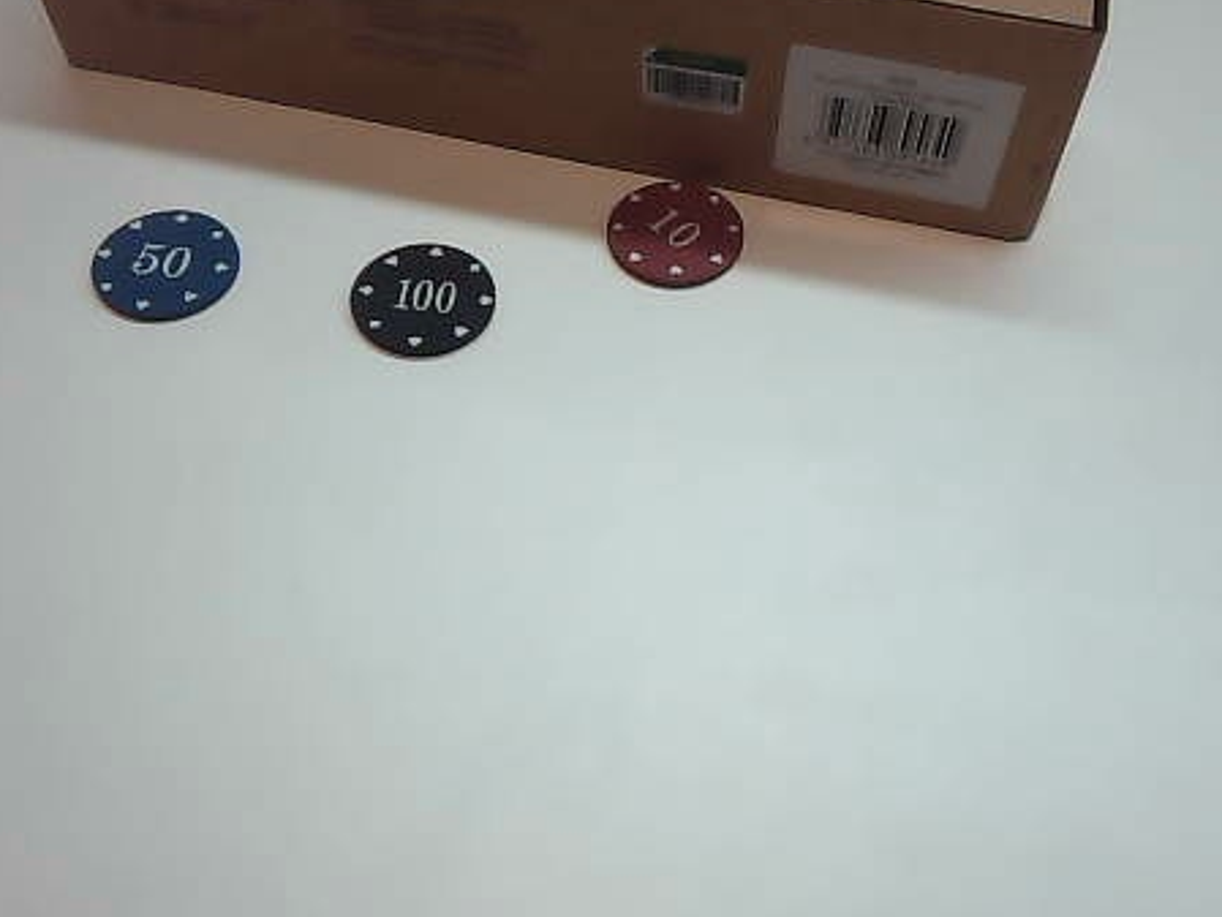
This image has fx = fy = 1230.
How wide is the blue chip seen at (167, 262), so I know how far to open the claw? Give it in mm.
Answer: About 39mm.
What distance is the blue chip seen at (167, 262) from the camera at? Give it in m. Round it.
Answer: About 0.34m.
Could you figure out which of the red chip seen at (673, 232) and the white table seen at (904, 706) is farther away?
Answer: The red chip.
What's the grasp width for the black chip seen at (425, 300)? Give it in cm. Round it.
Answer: About 4cm.
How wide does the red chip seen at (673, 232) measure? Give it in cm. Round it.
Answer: About 4cm.
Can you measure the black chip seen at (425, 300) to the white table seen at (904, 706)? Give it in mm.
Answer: About 165mm.
